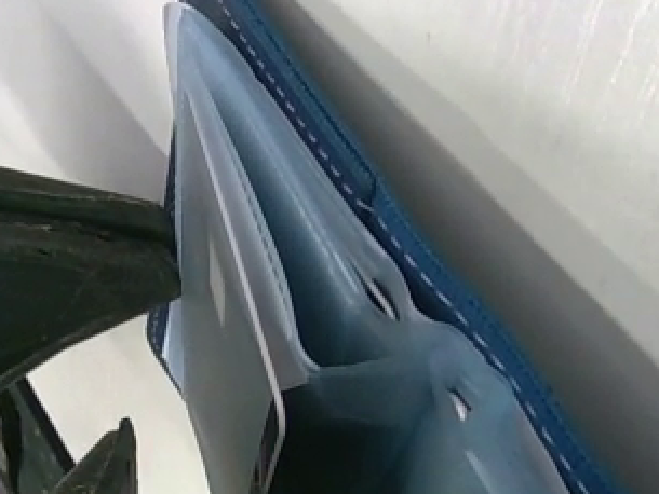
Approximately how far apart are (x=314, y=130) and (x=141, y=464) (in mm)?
159

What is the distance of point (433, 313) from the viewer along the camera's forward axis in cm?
10.7

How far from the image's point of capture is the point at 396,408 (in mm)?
113

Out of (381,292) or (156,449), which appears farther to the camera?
(156,449)

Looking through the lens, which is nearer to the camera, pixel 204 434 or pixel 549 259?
pixel 549 259

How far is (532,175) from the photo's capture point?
0.096m

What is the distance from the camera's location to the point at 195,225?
14.7cm

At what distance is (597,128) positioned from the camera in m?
0.088

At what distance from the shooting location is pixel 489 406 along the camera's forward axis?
100mm

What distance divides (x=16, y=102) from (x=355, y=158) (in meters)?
0.165

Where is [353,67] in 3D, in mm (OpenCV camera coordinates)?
(3, -23, 116)

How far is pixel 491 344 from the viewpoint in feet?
0.330

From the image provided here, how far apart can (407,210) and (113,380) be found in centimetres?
15.5

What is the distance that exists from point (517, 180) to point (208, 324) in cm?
7.3

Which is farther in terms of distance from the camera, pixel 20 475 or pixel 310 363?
pixel 20 475

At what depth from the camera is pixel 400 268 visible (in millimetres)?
110

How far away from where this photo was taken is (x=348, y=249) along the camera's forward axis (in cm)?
11.5

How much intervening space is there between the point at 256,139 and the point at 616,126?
5.6 cm

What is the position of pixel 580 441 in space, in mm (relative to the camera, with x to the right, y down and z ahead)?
(27, 21, 94)

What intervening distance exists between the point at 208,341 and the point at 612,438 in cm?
8.0

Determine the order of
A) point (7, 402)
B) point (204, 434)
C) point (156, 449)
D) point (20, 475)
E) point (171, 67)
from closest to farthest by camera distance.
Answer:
1. point (171, 67)
2. point (204, 434)
3. point (156, 449)
4. point (7, 402)
5. point (20, 475)

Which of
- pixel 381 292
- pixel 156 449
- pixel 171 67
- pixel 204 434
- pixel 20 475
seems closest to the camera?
pixel 381 292

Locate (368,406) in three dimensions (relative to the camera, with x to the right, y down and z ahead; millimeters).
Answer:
(5, 22, 116)
